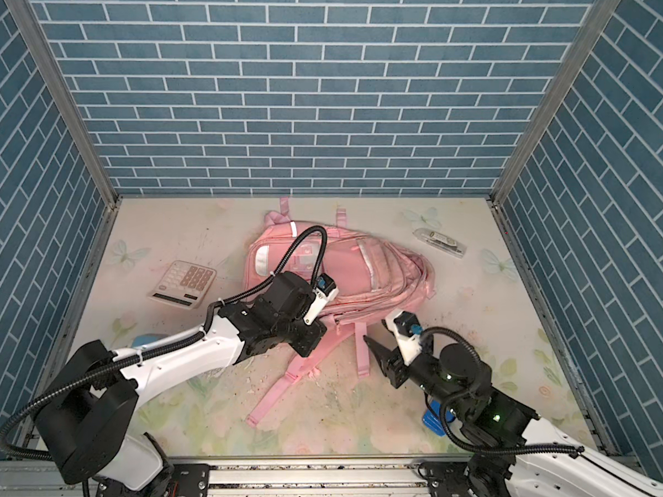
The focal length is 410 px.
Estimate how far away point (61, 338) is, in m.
0.992
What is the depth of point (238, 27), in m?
0.884
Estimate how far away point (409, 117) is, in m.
1.063
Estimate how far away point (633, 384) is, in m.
0.791
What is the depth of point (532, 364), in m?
0.914
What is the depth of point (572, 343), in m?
0.974
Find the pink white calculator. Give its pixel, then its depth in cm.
(183, 284), 101.1 cm
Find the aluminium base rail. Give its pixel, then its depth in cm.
(236, 491), 75.5 cm
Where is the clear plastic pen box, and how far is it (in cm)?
(445, 243), 111.4 cm
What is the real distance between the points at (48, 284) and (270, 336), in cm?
62.4
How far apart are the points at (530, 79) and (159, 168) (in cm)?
100.7
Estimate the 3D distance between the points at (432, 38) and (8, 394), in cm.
116.6
